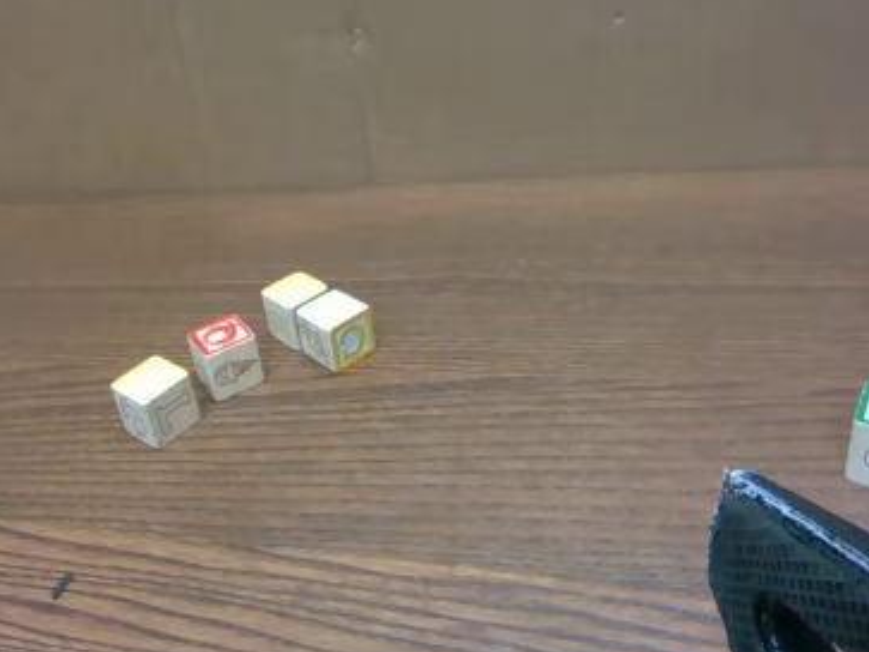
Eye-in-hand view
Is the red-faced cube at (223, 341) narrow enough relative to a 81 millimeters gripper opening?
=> yes
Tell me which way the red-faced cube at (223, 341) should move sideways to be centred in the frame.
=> right
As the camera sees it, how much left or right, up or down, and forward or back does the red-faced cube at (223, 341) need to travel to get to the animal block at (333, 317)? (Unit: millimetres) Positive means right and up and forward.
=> [59, 12, 6]
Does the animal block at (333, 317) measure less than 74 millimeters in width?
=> yes
